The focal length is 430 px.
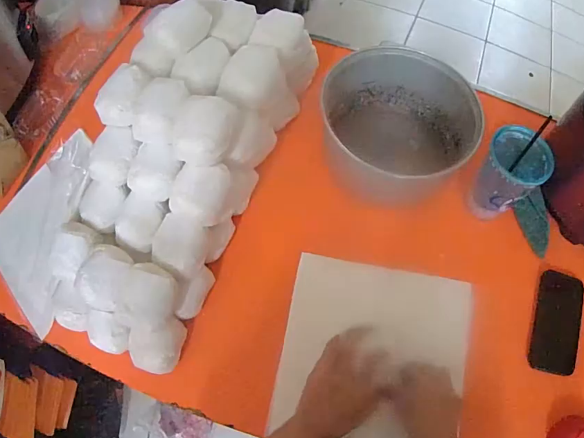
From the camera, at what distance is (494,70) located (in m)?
1.854

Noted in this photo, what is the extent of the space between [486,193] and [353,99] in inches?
10.68

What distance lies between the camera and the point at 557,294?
56.0 cm

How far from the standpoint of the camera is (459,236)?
0.607 metres

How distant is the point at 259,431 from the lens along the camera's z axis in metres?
0.500

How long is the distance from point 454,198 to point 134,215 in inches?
18.70

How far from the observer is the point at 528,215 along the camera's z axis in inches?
23.93

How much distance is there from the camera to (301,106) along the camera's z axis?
0.708 meters

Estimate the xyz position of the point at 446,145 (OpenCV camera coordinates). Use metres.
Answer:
(0.246, -0.121, 0.651)

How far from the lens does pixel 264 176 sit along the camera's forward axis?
65.3 centimetres

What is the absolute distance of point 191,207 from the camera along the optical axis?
1.691 ft

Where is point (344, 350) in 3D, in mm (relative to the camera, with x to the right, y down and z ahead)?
(57, 151, 475)

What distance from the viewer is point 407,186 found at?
64.9 cm

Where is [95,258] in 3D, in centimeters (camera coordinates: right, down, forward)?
(-24.8, 4.3, 48.7)
